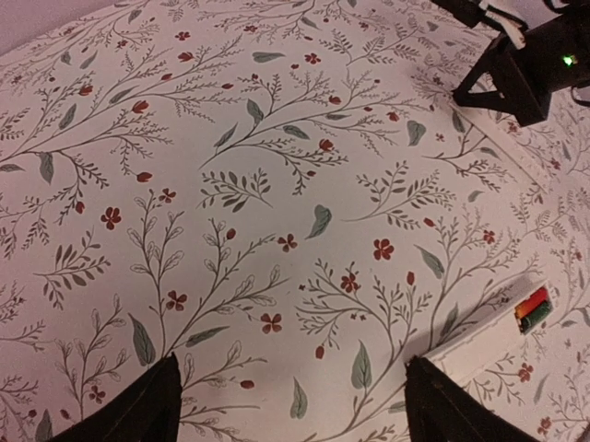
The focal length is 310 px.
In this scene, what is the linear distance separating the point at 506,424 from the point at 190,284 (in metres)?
0.18

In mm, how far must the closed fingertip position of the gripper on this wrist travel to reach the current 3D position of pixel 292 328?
97

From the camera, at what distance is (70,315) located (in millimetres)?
171

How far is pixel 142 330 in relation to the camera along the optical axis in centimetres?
17.7

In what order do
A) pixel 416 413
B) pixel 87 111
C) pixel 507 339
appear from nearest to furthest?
1. pixel 416 413
2. pixel 507 339
3. pixel 87 111

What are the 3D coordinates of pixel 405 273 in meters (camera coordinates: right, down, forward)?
(0.080, 0.040, 0.212)

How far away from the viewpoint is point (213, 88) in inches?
10.14

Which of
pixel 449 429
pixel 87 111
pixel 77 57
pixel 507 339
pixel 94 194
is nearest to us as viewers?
pixel 449 429

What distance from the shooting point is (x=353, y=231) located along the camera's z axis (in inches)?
8.67

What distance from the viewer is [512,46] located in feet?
0.60

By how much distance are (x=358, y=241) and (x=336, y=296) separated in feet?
0.14

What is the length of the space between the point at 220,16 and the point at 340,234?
284mm

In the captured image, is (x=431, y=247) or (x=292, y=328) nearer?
(x=292, y=328)

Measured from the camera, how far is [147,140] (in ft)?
0.76

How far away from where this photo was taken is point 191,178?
0.22m

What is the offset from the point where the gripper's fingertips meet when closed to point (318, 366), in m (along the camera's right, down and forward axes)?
(0.016, 0.041, 0.088)

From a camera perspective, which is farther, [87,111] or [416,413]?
[87,111]

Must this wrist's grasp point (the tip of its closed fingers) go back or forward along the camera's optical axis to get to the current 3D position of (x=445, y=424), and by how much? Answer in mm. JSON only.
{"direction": "back", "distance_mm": 31}

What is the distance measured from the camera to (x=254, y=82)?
266 mm

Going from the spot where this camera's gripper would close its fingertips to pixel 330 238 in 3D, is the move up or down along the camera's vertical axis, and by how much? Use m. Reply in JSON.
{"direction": "up", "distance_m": 0.037}

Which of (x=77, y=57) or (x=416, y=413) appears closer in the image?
(x=416, y=413)

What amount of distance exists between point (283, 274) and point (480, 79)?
0.34m

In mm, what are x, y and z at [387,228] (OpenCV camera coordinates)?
(70, 9, 224)

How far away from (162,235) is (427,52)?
0.35 metres

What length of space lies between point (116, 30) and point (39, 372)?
355mm

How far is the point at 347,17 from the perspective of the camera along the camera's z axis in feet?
1.08

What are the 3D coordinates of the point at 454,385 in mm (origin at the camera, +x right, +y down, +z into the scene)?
(44, 46, 71)
